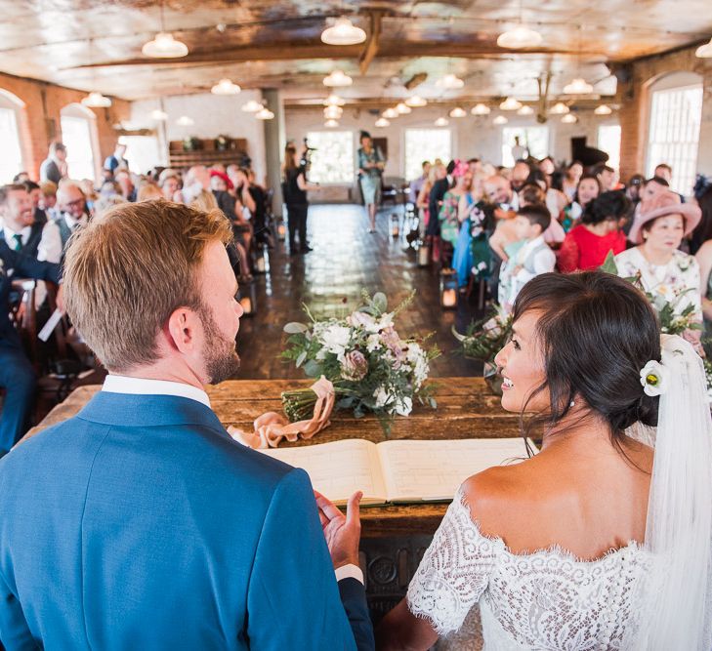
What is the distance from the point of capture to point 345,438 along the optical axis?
2.03 m

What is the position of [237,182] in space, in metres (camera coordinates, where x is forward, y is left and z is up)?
(9.34, 1.60, 1.94)

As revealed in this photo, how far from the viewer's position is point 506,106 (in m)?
13.0

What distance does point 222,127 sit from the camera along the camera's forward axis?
51.7 feet

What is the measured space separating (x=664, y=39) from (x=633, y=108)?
2537 millimetres

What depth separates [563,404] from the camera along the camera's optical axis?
1267mm

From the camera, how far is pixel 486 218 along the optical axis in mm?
6512

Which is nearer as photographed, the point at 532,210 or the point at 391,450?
the point at 391,450

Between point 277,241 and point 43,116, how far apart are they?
4.58 m

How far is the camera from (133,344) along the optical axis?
0.95m

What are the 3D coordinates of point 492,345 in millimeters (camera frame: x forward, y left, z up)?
(2475, -490, -74)

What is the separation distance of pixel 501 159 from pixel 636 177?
1283cm

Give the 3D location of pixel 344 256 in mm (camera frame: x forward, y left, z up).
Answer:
(10680, 181, 1073)

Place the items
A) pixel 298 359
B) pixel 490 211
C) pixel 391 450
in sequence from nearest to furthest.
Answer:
pixel 391 450 → pixel 298 359 → pixel 490 211

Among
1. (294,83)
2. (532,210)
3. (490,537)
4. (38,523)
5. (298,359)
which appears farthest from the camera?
(294,83)

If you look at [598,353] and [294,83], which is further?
[294,83]

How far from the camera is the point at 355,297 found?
7770mm

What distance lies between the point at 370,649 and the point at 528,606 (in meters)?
0.31

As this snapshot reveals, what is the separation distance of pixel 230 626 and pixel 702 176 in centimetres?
1012

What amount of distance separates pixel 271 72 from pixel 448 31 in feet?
14.5

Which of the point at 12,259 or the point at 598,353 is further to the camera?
the point at 12,259

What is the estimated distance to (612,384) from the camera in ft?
4.00

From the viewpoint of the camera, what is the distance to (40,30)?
822 centimetres
